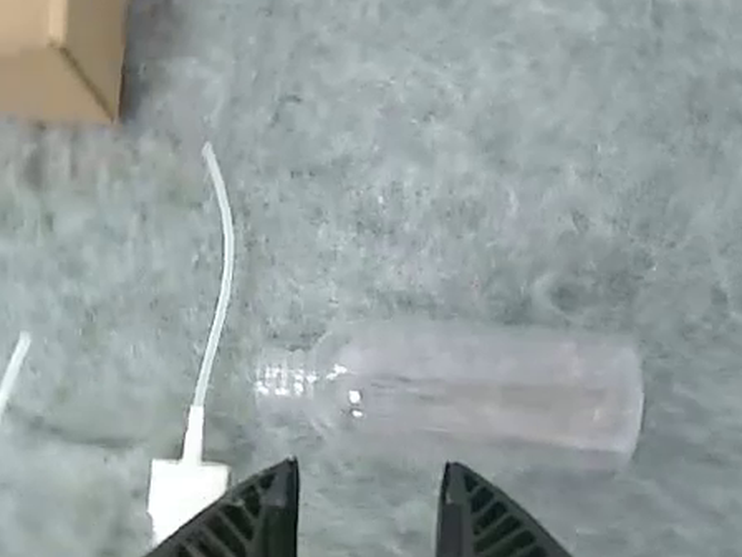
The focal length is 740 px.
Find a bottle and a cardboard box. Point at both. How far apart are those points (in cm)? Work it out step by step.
Bottle: pixel (547, 395), depth ≈ 25.7 cm
Cardboard box: pixel (5, 42), depth ≈ 21.1 cm
Offset in the image plane ≈ 19.2 cm
Depth offset = 25.7 - 21.1 = 4.6 cm
Straight-line distance = √(offset in the image plane² + depth offset²) = √(19.2² + 4.6²) = 19.7 cm
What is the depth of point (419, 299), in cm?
26.0
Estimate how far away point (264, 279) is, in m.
0.258
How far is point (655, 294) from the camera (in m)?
0.266
